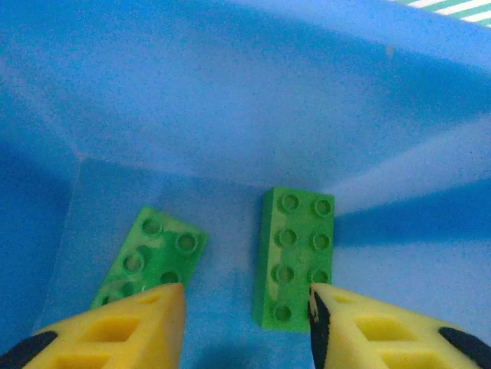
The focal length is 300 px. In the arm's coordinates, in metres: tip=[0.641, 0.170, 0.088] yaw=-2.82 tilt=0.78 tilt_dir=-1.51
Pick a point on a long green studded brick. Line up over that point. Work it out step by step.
Long green studded brick: at (295, 257)
Spot straight below the gripper: (219, 291)
Gap right in the picture ≈ 0.031 m
Gap up in the picture ≈ 0.014 m
Picture right, in the arm's axes = (cos(yaw), sin(yaw)) = (cos(-2.82), sin(-2.82)) = (-0.949, -0.316)
Picture up, in the arm's axes = (-sin(yaw), cos(yaw)) = (0.316, -0.949)
Move = gap right * picture right + gap up * picture up = 0.031 * (-0.949, -0.316) + 0.014 * (0.316, -0.949) = (-0.025, -0.023) m
Target = tip + move = (0.641, 0.170) + (-0.025, -0.023) = (0.616, 0.147) m
Distance to move = sqrt((-0.025)^2 + (-0.023)^2) = 0.034 m
Lined up already (within 0.02 m)? 0.034 >= 0.02, so no
